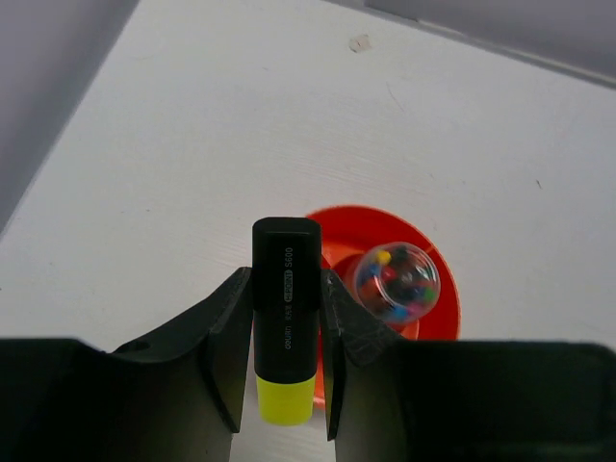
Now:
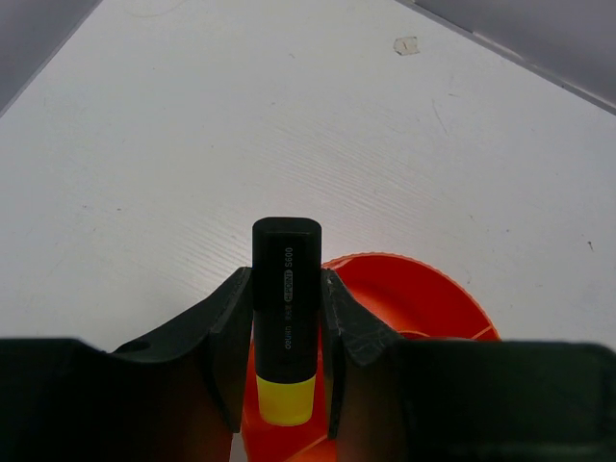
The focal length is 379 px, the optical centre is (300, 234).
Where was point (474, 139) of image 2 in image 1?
[427, 111]
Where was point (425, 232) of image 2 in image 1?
[393, 193]
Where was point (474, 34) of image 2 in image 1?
[419, 21]
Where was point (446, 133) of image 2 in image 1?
[402, 110]
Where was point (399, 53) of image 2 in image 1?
[355, 51]
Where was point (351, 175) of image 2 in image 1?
[326, 157]
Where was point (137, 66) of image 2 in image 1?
[144, 98]
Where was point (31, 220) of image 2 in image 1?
[84, 227]
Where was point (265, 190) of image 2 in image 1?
[257, 178]
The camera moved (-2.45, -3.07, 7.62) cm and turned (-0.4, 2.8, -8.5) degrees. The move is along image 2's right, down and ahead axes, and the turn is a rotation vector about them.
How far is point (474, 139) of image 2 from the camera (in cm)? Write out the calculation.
In image 1: (427, 111)
Lens distortion: small
Corrected for the turn = (427, 111) rotated by (0.4, -2.8, 8.5) degrees = (424, 129)
Shift in x = 424 - 474 = -50 px
Pixels from centre = 424 - 300 = 124 px
Depth = (focal length * move right - pixels from centre * move ahead) / shift = (379 * (-2.45) - 124 * 7.62) / (-50) = (-928.55 - 944.88) / (-50) = -1873.43 / (-50) = 37.5 cm
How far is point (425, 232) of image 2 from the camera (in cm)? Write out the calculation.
In image 1: (393, 193)
Lens distortion: small
Corrected for the turn = (393, 193) rotated by (0.4, -2.8, 8.5) degrees = (379, 203)
Shift in x = 379 - 425 = -46 px
Pixels from centre = 379 - 300 = 79 px
Depth = (focal length * move right - pixels from centre * move ahead) / shift = (379 * (-2.45) - 79 * 7.62) / (-46) = (-928.55 - 601.98) / (-46) = -1530.53 / (-46) = 33.3 cm
